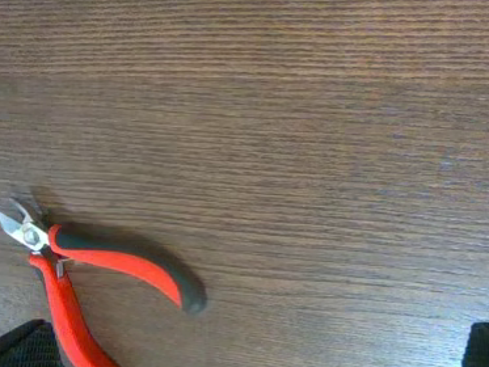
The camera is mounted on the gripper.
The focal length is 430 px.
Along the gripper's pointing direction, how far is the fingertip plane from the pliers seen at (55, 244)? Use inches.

4.0 in

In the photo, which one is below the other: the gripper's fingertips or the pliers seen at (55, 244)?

The gripper's fingertips

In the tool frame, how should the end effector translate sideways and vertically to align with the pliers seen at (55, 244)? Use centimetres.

Left: 9.7 cm, down: 3.9 cm

